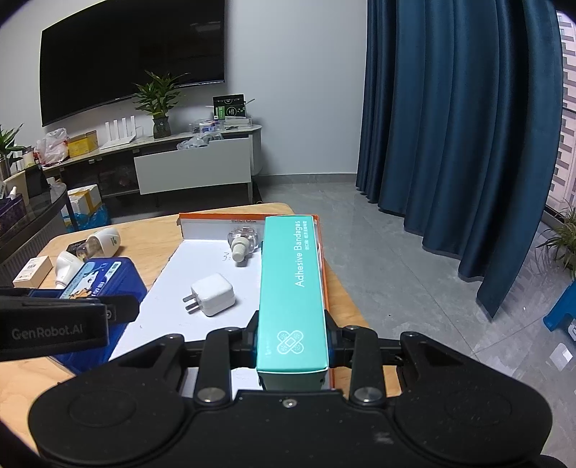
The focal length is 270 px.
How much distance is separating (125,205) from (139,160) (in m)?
0.582

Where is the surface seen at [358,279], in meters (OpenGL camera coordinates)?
(0.256, -0.100, -0.981)

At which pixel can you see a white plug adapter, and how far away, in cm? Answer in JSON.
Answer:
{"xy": [212, 293], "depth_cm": 28.6}

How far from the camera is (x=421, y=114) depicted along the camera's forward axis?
44.32 inches

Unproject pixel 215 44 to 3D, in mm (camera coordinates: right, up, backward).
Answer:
(-447, 1256, -1209)

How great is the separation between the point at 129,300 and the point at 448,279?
1118mm

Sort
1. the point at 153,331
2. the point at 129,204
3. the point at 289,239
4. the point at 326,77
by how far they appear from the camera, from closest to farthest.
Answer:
1. the point at 289,239
2. the point at 153,331
3. the point at 326,77
4. the point at 129,204

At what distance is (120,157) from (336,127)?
1.395 meters

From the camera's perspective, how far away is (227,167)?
50.31 inches

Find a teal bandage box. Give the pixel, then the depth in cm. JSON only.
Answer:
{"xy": [292, 288], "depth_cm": 12.0}

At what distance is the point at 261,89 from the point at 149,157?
0.829m

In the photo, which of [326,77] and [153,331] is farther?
[326,77]

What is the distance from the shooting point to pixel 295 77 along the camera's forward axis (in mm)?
1451

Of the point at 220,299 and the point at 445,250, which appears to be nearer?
the point at 220,299

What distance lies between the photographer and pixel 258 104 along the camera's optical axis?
5.020 ft

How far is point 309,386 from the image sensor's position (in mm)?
100

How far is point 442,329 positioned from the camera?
0.750 m

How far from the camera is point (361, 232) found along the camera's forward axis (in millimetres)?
1302

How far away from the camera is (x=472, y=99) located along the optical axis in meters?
0.733
